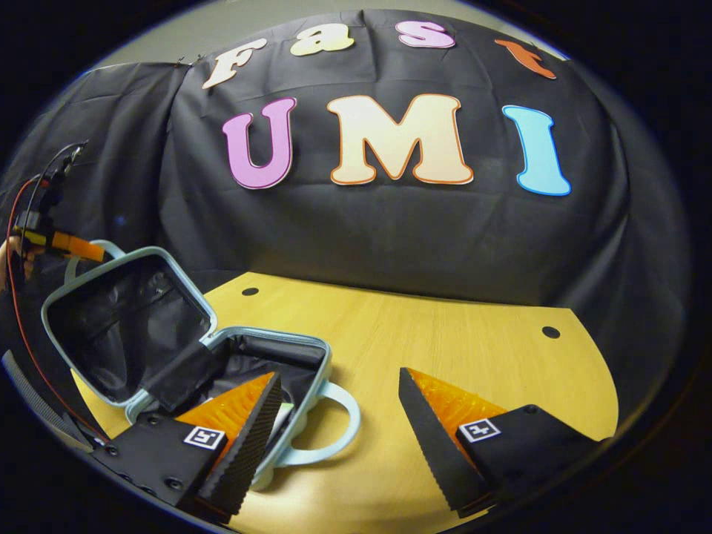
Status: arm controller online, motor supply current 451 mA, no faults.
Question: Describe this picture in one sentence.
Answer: Two black and orange gripper fingers reach over a wooden table with an open light-blue case on it, in front of a black cloth bearing colourful letters that spell "Fast UMI".

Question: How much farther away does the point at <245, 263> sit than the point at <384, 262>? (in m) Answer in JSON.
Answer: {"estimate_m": 0.099}

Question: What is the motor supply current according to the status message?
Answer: The motor supply current is 451 mA.

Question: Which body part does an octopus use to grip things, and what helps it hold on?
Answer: An octopus grips things with its arms, which are lined with suckers.

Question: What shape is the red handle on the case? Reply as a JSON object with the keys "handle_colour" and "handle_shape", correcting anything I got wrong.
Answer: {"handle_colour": "light blue, not red", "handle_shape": "curved loop"}

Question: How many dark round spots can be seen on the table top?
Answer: Two spots

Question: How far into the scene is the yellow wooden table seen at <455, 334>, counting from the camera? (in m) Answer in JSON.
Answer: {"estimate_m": 0.473}

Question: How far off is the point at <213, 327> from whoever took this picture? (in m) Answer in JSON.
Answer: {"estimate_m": 0.374}

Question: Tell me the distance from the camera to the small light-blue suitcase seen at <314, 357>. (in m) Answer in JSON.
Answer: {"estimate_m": 0.350}

